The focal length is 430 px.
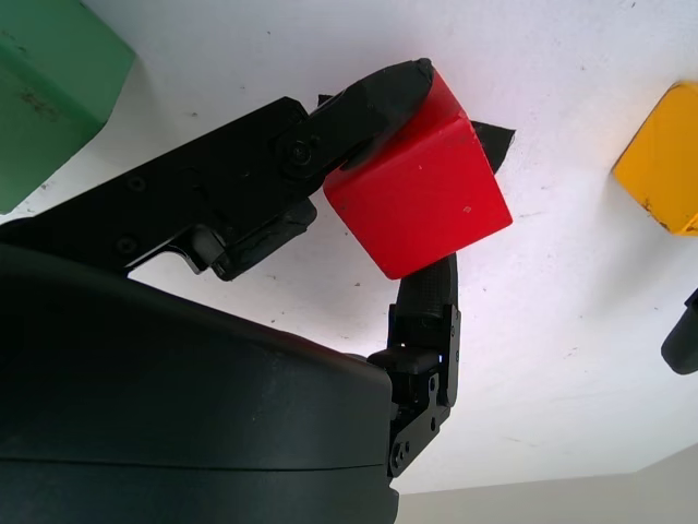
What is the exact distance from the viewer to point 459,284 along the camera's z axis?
0.846 ft

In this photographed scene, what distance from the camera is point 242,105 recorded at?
0.507 ft

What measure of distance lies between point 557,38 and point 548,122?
3.6 cm

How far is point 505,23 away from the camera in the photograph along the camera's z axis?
14.7 cm

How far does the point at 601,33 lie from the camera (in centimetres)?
15.5

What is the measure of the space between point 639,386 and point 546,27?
43.3cm

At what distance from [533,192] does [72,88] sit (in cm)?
18.9

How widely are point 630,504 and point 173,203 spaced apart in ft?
3.591

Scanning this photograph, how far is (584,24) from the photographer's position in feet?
0.496

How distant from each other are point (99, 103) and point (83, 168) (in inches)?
2.76

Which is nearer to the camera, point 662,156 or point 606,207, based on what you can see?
point 662,156

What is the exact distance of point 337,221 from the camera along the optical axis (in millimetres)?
204

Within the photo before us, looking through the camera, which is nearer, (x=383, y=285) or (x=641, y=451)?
(x=383, y=285)

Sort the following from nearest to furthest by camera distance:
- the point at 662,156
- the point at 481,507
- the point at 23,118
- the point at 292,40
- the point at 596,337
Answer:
the point at 23,118, the point at 292,40, the point at 662,156, the point at 596,337, the point at 481,507

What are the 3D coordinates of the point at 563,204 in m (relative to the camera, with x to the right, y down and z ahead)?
(0.105, -0.030, 0.219)

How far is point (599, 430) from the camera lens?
1.795 feet

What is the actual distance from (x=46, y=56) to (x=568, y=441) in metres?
0.645

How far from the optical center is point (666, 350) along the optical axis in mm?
230

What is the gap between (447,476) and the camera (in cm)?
59.7

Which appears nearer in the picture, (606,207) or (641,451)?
(606,207)

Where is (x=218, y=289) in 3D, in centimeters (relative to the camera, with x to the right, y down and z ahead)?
(-7.4, 1.4, 22.9)

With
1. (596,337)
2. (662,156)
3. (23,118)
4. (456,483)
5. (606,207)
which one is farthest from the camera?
(456,483)

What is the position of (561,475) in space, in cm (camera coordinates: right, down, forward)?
(33.9, 35.3, 71.0)
